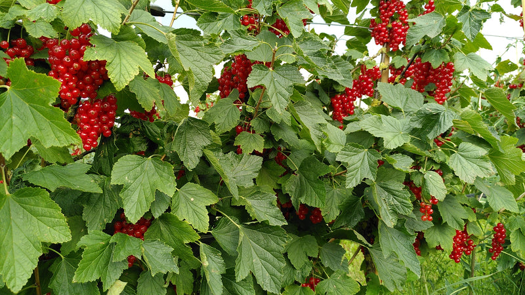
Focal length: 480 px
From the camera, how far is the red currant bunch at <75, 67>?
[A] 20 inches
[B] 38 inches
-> [A] 20 inches
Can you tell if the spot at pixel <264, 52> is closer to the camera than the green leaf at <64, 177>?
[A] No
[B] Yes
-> [A] No
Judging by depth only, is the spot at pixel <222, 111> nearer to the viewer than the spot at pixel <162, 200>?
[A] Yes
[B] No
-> [B] No
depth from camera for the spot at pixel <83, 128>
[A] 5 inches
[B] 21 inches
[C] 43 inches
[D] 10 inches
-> [B] 21 inches
